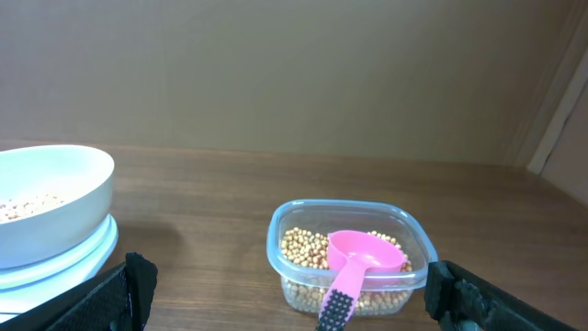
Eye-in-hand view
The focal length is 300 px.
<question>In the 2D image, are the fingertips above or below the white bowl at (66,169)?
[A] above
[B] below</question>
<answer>B</answer>
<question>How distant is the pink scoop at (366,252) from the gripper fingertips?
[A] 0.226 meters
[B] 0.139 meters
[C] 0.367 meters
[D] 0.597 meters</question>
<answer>A</answer>
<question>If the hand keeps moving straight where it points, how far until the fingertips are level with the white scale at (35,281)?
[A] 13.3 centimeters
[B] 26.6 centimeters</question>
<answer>A</answer>
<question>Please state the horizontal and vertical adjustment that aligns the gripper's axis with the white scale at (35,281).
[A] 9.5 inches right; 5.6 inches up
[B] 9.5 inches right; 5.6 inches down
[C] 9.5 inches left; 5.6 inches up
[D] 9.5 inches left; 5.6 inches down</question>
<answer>D</answer>
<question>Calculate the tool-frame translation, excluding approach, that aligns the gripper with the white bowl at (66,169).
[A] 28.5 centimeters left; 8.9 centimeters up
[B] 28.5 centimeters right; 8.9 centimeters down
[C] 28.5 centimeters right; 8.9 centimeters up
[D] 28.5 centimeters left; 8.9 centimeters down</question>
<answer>D</answer>
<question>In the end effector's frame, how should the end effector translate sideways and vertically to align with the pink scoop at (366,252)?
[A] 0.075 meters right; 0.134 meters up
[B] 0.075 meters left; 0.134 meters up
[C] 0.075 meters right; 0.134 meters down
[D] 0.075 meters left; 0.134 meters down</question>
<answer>C</answer>
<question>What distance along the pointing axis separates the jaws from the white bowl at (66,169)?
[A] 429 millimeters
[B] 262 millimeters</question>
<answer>B</answer>
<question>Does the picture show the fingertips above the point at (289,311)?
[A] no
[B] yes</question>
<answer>B</answer>
